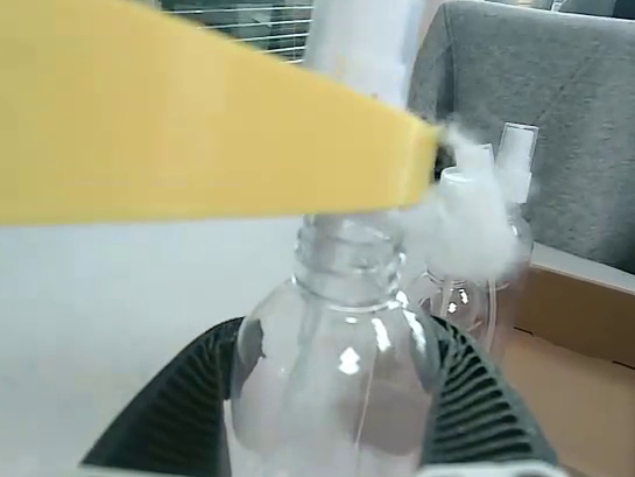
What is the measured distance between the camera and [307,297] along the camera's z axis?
0.339ft

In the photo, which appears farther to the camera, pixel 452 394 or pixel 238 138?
pixel 452 394

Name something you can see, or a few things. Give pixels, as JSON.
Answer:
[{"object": "clear bottle", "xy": [336, 390]}]

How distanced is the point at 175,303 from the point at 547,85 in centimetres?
34.0

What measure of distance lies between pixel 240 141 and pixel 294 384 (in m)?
0.056

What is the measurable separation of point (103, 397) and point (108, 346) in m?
0.040

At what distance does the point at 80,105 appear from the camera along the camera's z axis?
0.051 metres

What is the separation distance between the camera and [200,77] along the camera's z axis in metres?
0.058

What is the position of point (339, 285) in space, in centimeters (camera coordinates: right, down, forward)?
(0.4, 0.9, 10.1)

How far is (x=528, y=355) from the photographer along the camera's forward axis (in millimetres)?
346

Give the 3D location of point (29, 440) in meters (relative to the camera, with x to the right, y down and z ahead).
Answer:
(-0.144, 0.101, 0.271)

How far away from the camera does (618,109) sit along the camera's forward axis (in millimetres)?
399

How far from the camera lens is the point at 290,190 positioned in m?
0.073

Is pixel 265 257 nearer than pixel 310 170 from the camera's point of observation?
No

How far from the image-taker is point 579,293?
12.71 inches

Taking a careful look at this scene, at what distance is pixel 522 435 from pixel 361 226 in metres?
0.044

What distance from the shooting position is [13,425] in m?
0.275

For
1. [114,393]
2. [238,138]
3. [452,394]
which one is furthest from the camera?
[114,393]
